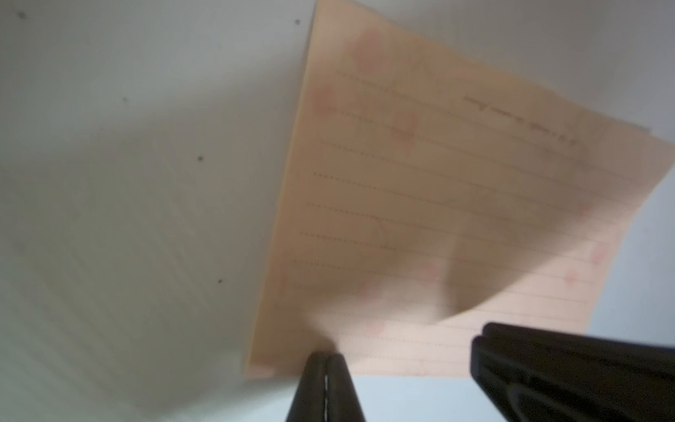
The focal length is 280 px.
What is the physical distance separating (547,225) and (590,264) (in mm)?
36

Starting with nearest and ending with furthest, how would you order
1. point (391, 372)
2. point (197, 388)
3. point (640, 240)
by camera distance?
point (197, 388), point (391, 372), point (640, 240)

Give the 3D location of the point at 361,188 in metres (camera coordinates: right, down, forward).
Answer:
(0.006, -0.006, 0.079)

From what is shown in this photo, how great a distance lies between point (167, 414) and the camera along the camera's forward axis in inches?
3.15

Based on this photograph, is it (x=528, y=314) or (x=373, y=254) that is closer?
(x=373, y=254)

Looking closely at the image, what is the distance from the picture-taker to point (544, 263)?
111 millimetres

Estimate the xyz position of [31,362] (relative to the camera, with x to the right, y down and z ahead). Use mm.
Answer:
(-76, 35, 64)

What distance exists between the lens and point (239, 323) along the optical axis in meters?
0.079

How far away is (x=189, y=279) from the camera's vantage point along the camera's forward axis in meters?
0.070

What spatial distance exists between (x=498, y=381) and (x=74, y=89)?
0.144 metres

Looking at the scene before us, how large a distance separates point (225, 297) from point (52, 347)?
4.2 cm

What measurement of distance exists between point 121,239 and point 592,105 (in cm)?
14.5

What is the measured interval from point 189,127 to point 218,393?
0.244ft

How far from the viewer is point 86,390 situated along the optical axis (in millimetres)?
70

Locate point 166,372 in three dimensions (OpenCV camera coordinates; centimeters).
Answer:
(-4.9, 4.3, 7.6)

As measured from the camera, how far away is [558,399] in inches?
3.40

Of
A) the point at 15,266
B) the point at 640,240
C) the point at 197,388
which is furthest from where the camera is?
the point at 640,240

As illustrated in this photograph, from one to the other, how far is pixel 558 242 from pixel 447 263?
50 millimetres

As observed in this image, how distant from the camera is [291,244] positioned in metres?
0.076

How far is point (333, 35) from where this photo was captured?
0.066 metres

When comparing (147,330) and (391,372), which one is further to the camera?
(391,372)

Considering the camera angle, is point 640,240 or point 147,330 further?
point 640,240

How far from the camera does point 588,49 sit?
0.089 m
